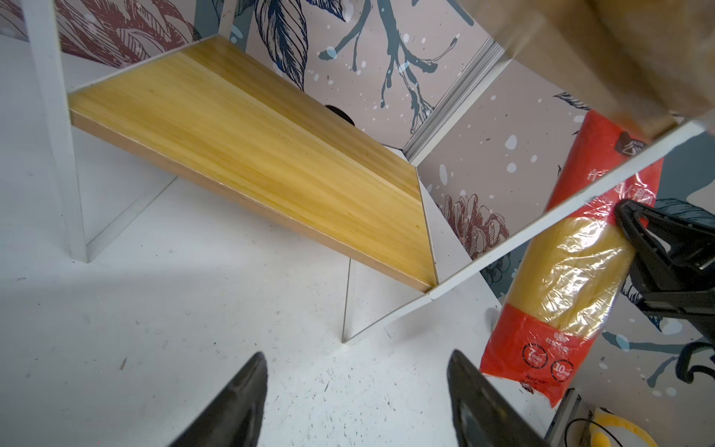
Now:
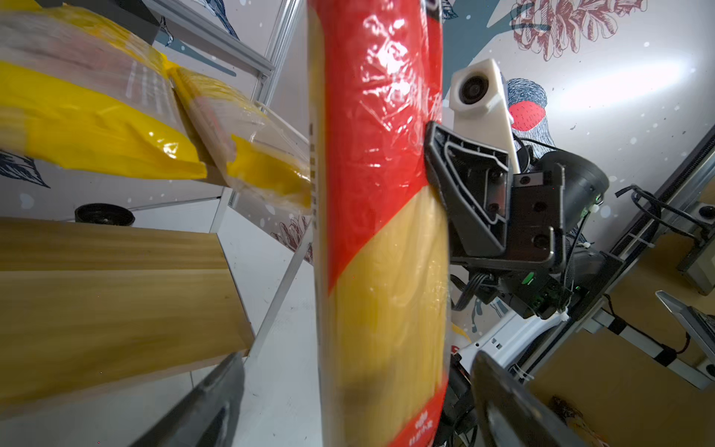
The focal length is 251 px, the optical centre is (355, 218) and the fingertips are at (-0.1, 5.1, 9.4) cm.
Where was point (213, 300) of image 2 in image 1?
[407, 222]
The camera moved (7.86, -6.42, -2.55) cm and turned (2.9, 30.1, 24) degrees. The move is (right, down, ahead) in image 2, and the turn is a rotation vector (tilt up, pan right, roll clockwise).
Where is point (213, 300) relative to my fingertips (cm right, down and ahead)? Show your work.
Match in image 1: (407, 222)
Lens distortion: small
With the camera's turn undone = (407, 222) rotated by (-2.9, -30.1, -24) degrees = (275, 241)
Disparity in x = 275 - 213 = 62 px
Pixels from centre = 275 - 355 = -80 px
Depth = (focal length * move right - pixels from centre * move ahead) / disparity = (251 * 7.86 - (-80) * (-2.55)) / 62 = (1972.86 - 204) / 62 = 1768.86 / 62 = 28.5 cm
Right of the camera: about -16.1 cm
Down from the camera: about 8.8 cm
Offset = (right, down, depth) - fingertips = (-16.1, 8.8, 28.5) - (-0.1, 5.1, 9.4) = (-16.0, 3.7, 19.1) cm
If I closed now, would that point be between the fingertips? no
